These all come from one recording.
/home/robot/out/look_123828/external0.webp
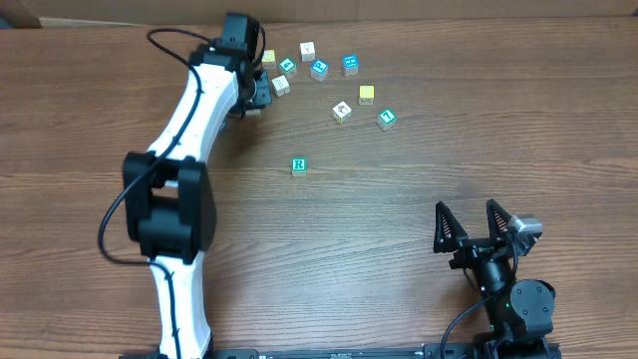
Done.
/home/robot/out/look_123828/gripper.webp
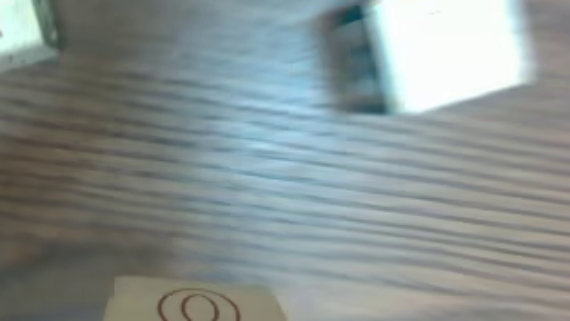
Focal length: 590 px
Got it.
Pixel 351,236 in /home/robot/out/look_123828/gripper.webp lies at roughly 18.0 cm from the camera.
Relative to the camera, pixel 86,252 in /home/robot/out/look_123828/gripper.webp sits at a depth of 16.4 cm.
